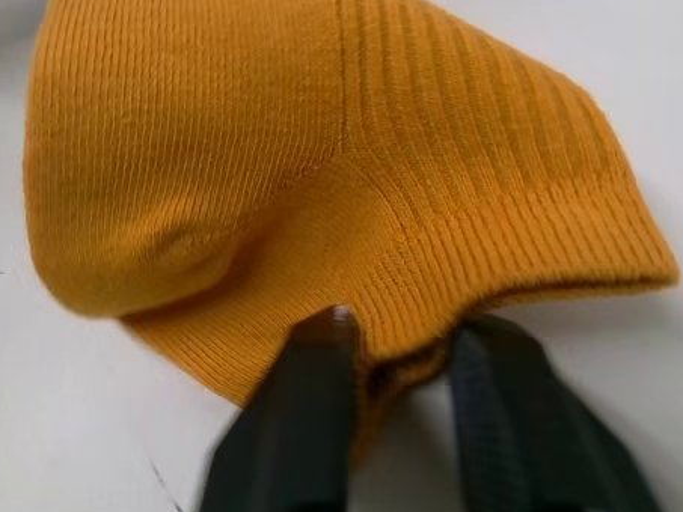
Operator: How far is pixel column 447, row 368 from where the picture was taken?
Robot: 9.5 centimeters.
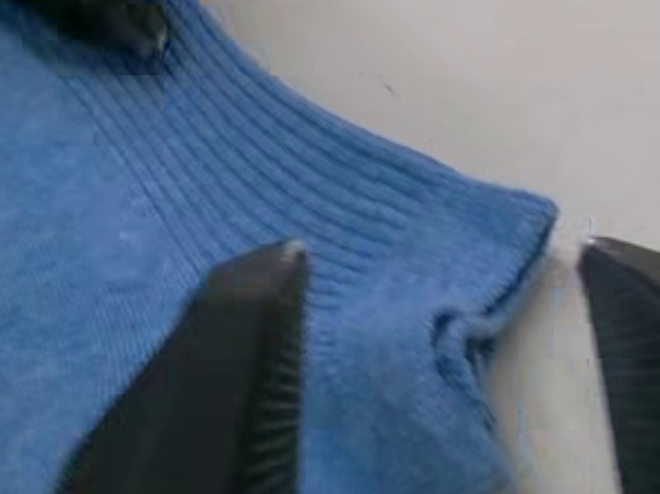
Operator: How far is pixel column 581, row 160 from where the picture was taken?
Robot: 16.8 centimeters.
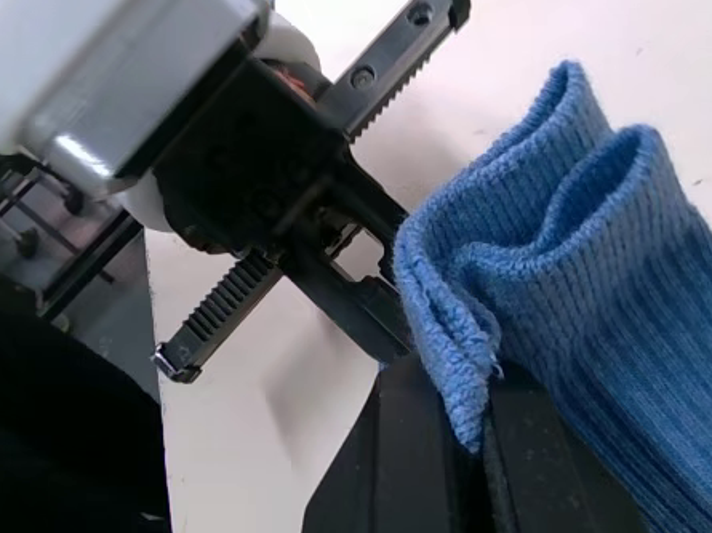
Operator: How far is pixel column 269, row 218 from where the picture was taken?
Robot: 14.1 centimeters.
